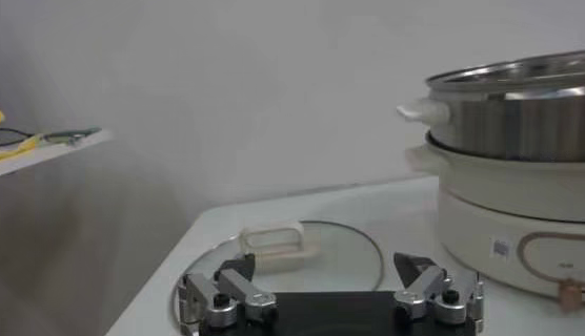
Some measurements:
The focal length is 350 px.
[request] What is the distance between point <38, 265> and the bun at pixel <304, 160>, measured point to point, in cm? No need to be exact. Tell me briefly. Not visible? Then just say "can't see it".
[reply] can't see it
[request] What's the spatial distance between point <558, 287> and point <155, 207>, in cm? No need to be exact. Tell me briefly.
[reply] Close to 75 cm.
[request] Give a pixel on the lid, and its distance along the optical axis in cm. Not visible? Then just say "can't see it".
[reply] <283, 257>, 45 cm
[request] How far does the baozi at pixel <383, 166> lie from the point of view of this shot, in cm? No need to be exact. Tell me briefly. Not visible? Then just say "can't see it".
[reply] can't see it
